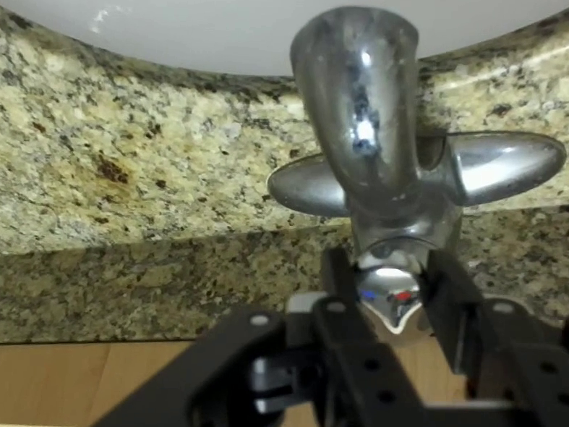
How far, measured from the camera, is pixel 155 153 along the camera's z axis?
0.309 m

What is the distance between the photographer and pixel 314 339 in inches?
4.74

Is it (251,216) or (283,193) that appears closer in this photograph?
(283,193)

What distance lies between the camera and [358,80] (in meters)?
0.160

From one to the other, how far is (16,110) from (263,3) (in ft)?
0.503

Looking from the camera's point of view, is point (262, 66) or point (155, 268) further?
point (155, 268)

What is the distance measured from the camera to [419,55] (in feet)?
0.812

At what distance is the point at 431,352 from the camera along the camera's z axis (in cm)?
27.9

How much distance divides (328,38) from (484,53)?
0.108 m

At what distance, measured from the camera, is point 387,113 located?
167 mm

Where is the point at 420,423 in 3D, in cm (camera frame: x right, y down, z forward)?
(2.1, 3.2, 7.9)

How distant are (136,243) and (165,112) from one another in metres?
0.147

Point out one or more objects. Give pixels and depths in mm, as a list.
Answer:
- shiny silver faucet (364, 120): 167 mm

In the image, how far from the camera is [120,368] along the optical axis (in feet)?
1.106

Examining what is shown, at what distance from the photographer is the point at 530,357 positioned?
0.099 meters

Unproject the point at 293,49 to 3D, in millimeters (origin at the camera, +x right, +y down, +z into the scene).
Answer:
(3, -53, 172)

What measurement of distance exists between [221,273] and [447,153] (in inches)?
6.67

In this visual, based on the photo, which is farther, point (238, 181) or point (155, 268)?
point (155, 268)
